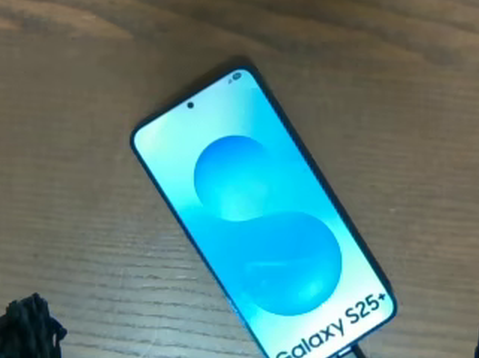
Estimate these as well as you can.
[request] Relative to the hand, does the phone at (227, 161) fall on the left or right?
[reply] Pretty sure it's left.
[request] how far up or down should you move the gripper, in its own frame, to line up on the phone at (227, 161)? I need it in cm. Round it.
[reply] Go 4 cm down.
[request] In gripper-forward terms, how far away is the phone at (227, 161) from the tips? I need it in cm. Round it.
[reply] Something like 16 cm.
